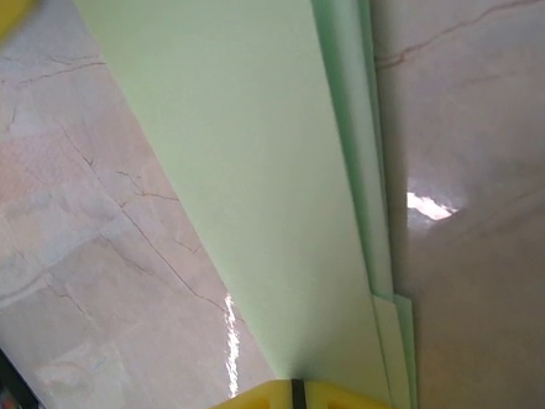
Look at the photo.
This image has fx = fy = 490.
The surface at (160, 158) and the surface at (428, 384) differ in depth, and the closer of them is the surface at (428, 384).
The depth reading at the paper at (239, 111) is 76 mm.
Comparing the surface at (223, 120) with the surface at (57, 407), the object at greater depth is the surface at (57, 407).
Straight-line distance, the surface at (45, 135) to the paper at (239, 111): 90 mm.
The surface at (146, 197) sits 112 mm from the camera.
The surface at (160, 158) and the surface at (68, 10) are 39 mm apart.
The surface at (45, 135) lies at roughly 142 mm from the camera.
